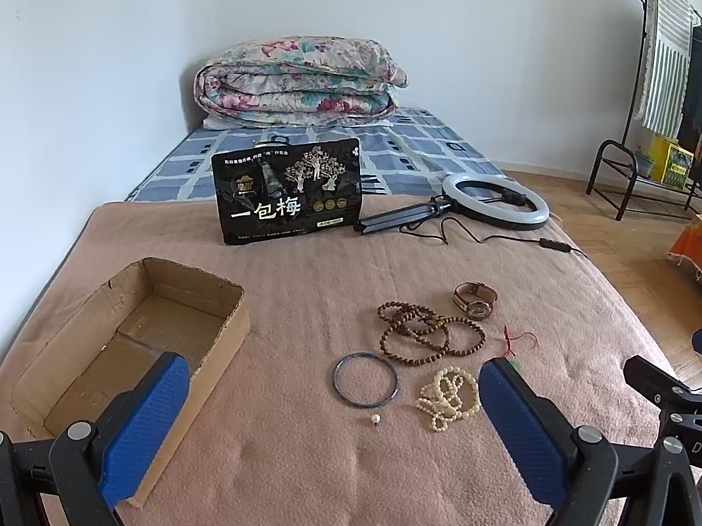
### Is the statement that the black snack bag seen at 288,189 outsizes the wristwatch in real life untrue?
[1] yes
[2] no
2

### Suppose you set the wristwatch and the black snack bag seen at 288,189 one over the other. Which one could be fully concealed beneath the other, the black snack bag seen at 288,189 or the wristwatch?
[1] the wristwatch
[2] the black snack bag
1

